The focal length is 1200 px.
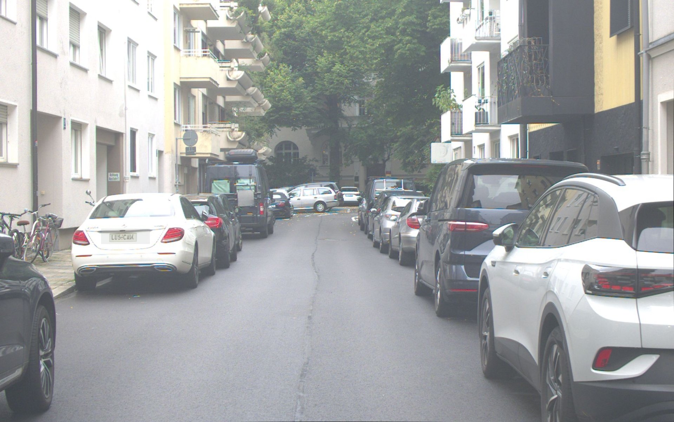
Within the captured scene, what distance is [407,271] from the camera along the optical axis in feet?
76.9

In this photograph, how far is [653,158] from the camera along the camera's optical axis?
19.8 meters

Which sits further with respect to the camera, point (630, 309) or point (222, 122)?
point (222, 122)

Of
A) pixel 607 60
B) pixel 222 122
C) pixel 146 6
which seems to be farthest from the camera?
pixel 222 122

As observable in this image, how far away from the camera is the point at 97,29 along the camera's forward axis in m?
31.0

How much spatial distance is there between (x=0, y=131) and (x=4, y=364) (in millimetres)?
16442

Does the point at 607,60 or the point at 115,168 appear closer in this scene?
the point at 607,60

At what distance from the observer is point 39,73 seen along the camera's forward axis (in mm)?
25263

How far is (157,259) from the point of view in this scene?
17508mm

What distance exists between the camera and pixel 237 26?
55324 millimetres

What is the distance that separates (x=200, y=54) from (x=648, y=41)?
2771 cm

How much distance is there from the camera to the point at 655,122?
782 inches

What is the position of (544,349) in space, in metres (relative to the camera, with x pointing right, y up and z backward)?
(1.28, -0.86, -7.33)

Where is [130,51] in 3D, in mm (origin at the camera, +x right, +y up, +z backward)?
(-5975, 4511, -35189)

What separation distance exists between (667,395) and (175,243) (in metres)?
12.3

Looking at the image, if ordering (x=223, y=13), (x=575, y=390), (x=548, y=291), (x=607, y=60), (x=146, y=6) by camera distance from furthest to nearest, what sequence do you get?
1. (x=223, y=13)
2. (x=146, y=6)
3. (x=607, y=60)
4. (x=548, y=291)
5. (x=575, y=390)

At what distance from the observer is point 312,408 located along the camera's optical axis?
8.35 metres

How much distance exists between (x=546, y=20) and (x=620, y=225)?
2151cm

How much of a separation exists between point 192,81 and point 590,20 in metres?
24.8

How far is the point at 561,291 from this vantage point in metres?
6.93

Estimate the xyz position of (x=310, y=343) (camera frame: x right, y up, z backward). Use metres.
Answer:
(-0.25, -1.34, -11.90)

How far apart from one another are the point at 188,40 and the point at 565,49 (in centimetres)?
2510

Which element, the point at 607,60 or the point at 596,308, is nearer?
the point at 596,308
